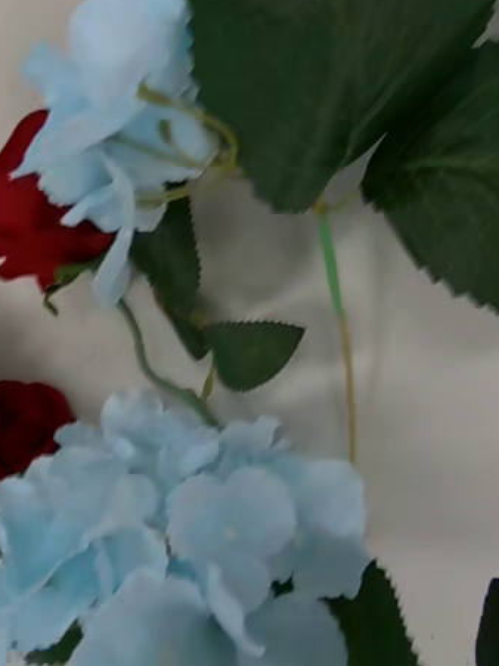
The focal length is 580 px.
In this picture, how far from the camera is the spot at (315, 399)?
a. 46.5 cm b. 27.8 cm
b

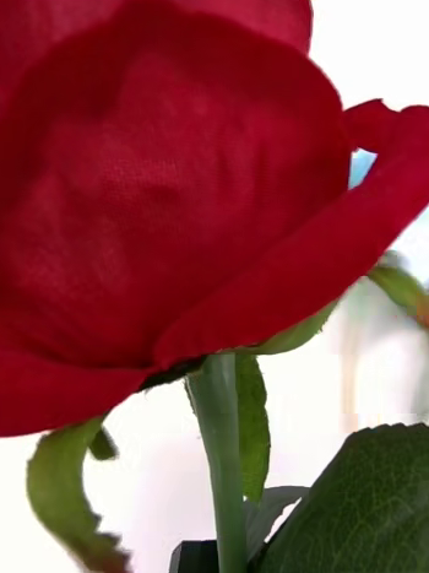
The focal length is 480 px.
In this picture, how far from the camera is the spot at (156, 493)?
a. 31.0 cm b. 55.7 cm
a

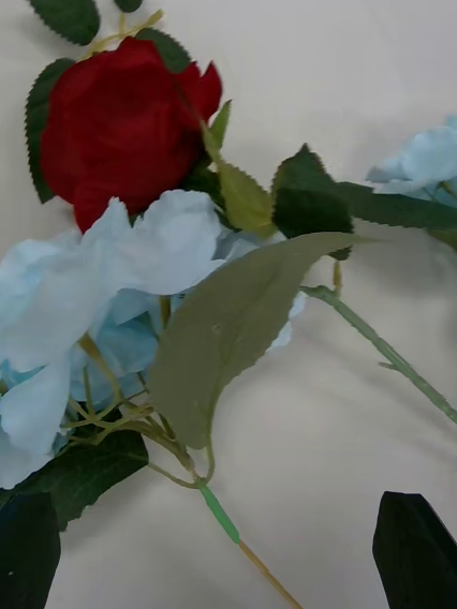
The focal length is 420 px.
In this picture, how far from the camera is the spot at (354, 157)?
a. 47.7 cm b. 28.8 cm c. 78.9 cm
b

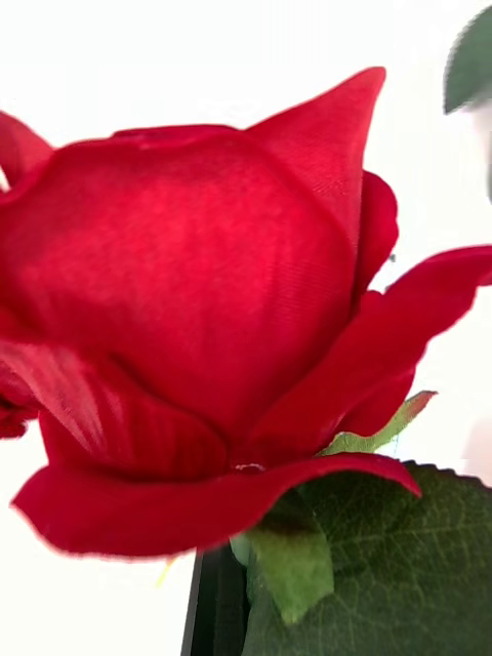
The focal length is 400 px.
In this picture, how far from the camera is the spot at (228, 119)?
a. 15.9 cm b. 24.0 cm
b

